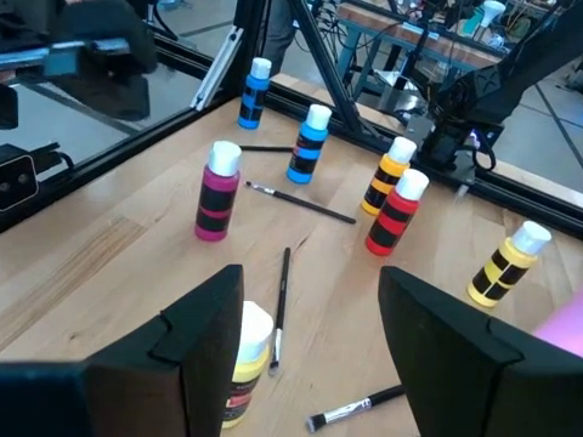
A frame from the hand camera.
1. distance left right from fingers to the yellow bottle near (250, 346)? No need to be exact.
Left 1 inch.
2. Estimate how much forward motion is left before the fingertips draw even with the yellow bottle near (250, 346). No need to be exact.
Roughly 3 inches.
